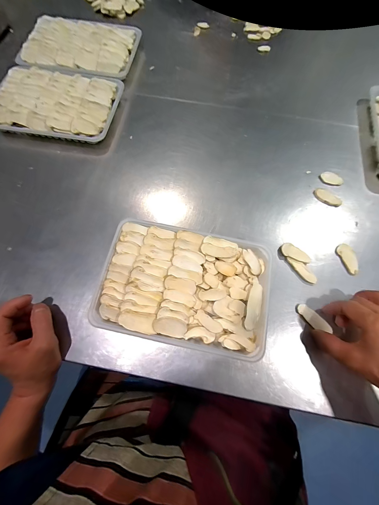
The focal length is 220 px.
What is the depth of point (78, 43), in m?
0.447
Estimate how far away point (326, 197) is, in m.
0.370
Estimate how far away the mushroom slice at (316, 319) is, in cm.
30.3
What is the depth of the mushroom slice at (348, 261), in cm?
33.6
